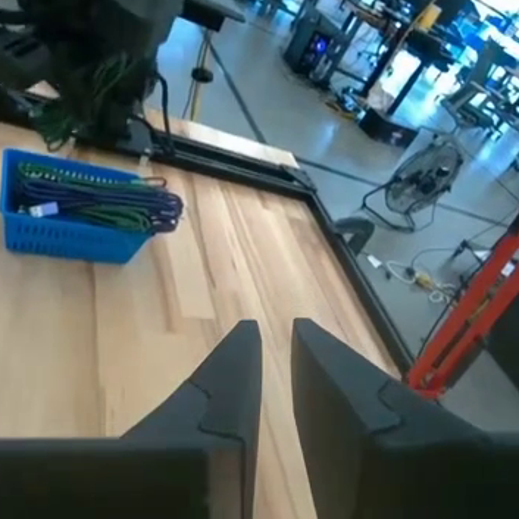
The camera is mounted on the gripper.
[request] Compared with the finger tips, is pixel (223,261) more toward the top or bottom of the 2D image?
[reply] top
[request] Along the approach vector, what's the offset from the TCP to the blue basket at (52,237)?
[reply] 34.4 cm
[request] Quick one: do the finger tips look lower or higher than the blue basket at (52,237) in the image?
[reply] lower
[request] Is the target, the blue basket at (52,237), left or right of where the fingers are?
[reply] left
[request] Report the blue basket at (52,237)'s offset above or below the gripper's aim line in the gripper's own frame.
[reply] 9.0 cm down
